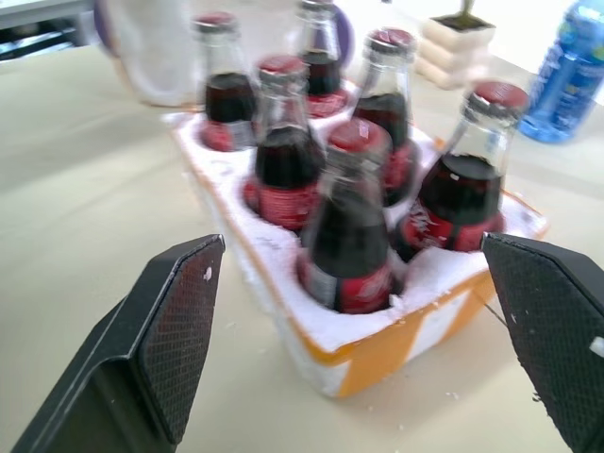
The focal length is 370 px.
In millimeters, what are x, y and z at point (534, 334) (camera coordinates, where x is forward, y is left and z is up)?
(78, -50, -23)

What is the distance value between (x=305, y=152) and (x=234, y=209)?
0.202ft

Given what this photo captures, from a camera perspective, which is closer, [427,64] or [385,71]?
[385,71]

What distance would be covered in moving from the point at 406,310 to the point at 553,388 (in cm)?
11.9

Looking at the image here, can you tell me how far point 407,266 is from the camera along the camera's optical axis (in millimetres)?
223

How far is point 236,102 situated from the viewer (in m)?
0.281

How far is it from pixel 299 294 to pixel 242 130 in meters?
0.150

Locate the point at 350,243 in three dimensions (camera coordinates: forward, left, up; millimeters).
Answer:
(174, -25, -8)

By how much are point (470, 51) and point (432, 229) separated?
450 millimetres

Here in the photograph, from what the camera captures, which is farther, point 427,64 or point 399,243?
point 427,64

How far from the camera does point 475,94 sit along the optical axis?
0.186 metres

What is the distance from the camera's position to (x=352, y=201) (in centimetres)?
16.6

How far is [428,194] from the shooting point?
0.712 ft

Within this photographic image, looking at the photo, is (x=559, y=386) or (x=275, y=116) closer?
(x=559, y=386)

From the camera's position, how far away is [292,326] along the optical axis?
19.7cm

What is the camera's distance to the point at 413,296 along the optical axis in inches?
7.68

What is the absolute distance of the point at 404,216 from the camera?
9.55 inches
